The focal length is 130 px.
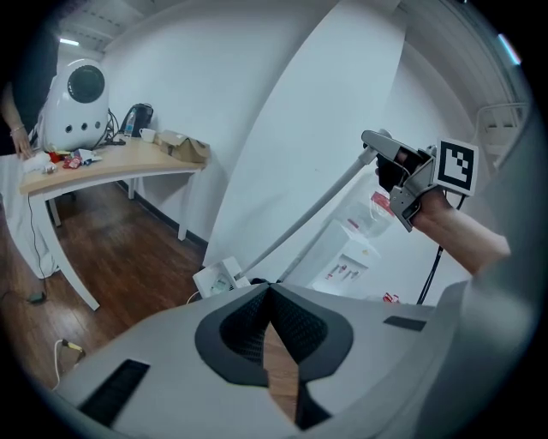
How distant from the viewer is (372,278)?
3.245ft

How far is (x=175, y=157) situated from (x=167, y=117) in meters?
0.60

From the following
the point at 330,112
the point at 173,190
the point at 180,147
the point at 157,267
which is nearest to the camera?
the point at 330,112

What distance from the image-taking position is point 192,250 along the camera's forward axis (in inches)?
41.00

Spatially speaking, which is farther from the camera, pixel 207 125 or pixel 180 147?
pixel 207 125

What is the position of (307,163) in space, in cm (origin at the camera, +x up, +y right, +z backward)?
(24.2, 17.6, -57.7)

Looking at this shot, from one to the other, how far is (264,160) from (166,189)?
1.03 meters

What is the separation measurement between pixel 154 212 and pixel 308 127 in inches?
61.96

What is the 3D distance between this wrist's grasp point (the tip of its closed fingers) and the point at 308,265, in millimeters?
854

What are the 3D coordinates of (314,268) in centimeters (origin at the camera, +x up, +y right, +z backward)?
(-35.2, 28.4, -77.3)

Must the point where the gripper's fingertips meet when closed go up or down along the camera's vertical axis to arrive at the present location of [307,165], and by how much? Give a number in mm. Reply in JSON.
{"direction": "up", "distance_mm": 288}

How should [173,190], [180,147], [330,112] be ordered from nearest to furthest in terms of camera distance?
[330,112], [180,147], [173,190]

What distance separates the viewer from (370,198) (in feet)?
2.05

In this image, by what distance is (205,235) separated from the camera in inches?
42.92

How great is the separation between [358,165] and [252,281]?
0.83 meters

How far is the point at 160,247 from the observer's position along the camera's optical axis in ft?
2.89

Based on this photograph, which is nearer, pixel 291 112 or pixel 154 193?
pixel 291 112

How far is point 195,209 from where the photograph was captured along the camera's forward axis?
3.345 feet

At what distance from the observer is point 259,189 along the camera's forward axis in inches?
25.50

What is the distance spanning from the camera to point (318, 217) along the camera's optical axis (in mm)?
649

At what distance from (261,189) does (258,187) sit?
2.2 centimetres

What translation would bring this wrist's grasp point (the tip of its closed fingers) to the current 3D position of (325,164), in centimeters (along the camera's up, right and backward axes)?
(29.2, 25.4, -45.5)

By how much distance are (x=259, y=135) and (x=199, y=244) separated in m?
1.07

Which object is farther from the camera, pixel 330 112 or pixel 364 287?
pixel 364 287

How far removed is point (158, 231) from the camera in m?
0.99

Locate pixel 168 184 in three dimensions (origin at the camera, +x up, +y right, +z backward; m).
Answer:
(0.272, -0.940, -0.989)

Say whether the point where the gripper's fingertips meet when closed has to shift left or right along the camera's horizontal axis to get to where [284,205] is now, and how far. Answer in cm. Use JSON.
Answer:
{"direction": "right", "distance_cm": 6.4}
